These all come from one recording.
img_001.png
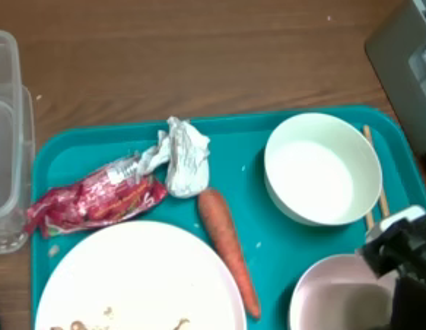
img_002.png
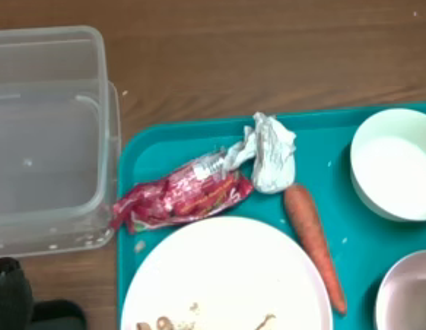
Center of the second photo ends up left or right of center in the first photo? left
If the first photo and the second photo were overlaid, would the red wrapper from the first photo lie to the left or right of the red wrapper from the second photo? left
